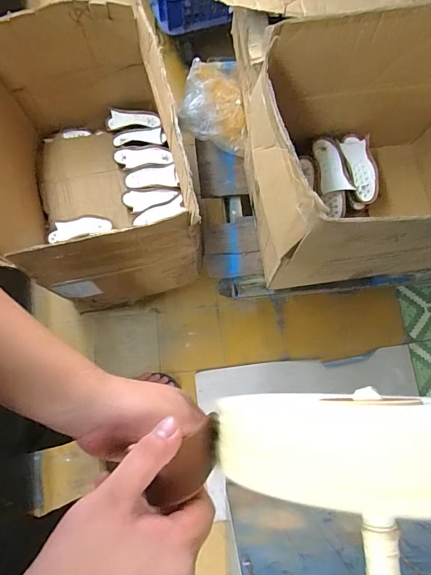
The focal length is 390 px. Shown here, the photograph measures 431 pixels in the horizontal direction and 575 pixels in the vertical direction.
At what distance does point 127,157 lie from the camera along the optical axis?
1.308 metres

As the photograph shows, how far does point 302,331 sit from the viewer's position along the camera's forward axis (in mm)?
1377

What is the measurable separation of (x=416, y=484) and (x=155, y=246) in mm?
803

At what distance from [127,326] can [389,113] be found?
3.202 ft

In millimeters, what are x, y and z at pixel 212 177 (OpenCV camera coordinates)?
(-7, -309, 1088)

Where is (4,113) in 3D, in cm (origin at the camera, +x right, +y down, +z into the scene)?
(-60.7, -50.0, 111.3)

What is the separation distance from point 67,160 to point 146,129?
29.1cm

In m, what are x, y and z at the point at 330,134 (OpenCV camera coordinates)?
(0.296, -0.395, 1.002)

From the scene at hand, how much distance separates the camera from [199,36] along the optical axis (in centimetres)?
142.3

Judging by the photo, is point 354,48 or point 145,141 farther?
point 145,141

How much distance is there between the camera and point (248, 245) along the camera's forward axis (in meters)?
1.040

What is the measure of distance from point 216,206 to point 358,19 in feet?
1.749

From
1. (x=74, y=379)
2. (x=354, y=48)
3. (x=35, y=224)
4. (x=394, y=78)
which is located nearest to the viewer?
(x=74, y=379)

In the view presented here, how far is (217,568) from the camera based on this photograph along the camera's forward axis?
45.03 inches

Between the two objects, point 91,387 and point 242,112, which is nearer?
point 91,387

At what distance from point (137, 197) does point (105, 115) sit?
34.9 cm

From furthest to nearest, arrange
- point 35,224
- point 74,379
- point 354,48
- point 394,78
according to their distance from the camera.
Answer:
point 35,224 → point 394,78 → point 354,48 → point 74,379

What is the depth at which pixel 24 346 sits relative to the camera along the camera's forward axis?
1.064 ft

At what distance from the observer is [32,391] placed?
12.79 inches

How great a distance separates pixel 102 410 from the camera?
33.0 centimetres

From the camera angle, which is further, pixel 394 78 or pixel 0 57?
pixel 0 57

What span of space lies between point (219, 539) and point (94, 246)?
0.946m

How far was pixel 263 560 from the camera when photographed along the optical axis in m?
0.660
